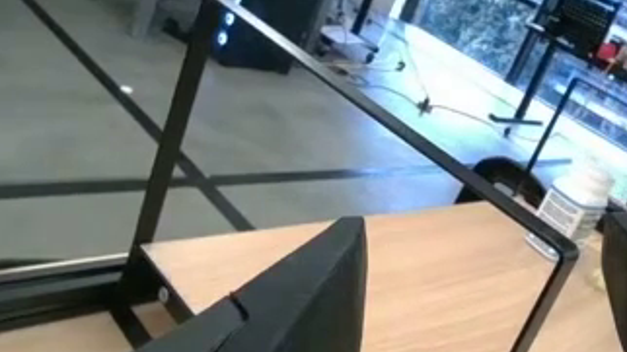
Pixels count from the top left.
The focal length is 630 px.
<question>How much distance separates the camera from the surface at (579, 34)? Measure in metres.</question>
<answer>The z-distance from the camera to the surface at (579, 34) is 3.315m.</answer>
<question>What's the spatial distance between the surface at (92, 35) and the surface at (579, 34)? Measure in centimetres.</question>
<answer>The distance of the surface at (92, 35) from the surface at (579, 34) is about 251.4cm.</answer>
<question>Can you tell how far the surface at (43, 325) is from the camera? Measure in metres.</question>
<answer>From the viewpoint of this photo, the surface at (43, 325) is 0.339m away.</answer>
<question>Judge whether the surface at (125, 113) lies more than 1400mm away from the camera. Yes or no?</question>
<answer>yes</answer>
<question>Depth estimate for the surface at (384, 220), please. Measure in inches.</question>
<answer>Seen from the camera, the surface at (384, 220) lies at a depth of 18.6in.</answer>
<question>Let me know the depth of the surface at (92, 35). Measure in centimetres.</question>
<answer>Along the camera's viewing axis, the surface at (92, 35) is 313.4cm out.</answer>
